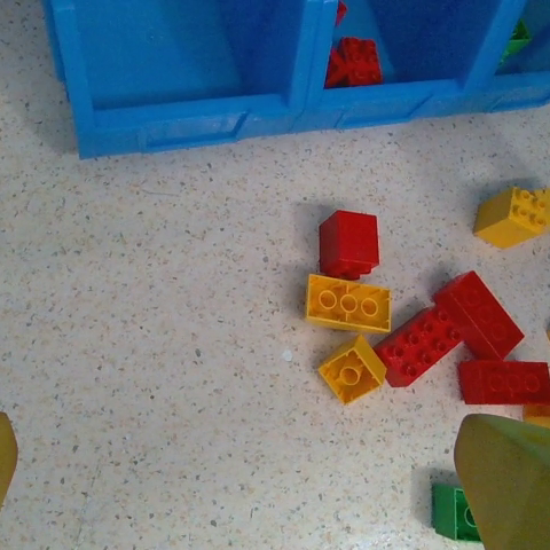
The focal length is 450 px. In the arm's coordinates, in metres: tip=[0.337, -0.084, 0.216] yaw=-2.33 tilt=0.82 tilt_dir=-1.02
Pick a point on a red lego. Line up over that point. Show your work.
Red lego: pixel (347, 241)
Going straight down, the gripper lands at: (151, 424)
Offset right in the image ≈ 0.128 m
Offset up in the image ≈ 0.123 m
Image right, in the arm's axes = (cos(yaw), sin(yaw)) = (cos(-2.33), sin(-2.33)) = (-0.688, -0.725)
Image up, in the arm's axes = (-sin(yaw), cos(yaw)) = (0.725, -0.688)
Move = offset right · image right + offset up · image up = 0.128 · (-0.688, -0.725) + 0.123 · (0.725, -0.688) = (0.001, -0.177) m
Target = tip + move = (0.337, -0.084) + (0.001, -0.177) = (0.338, -0.261) m
Length of the move = √(0.001² + (-0.177)²) = 0.177 m
Lined up before the move (within 0.02 m)? 0.177 ≥ 0.02, so no
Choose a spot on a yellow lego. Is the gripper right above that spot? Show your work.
Yellow lego: pixel (347, 303)
Going straight down, the gripper lands at: (151, 424)
Offset right in the image ≈ 0.133 m
Offset up in the image ≈ 0.082 m
Image right, in the arm's axes = (cos(yaw), sin(yaw)) = (cos(-2.33), sin(-2.33)) = (-0.688, -0.725)
Image up, in the arm's axes = (-sin(yaw), cos(yaw)) = (0.725, -0.688)
Move = offset right · image right + offset up · image up = 0.133 · (-0.688, -0.725) + 0.082 · (0.725, -0.688) = (-0.032, -0.153) m
Target = tip + move = (0.337, -0.084) + (-0.032, -0.153) = (0.305, -0.237) m
Length of the move = √((-0.032)² + (-0.153)²) = 0.156 m
Lined up (within 0.02 m)? 0.156 ≥ 0.02, so no
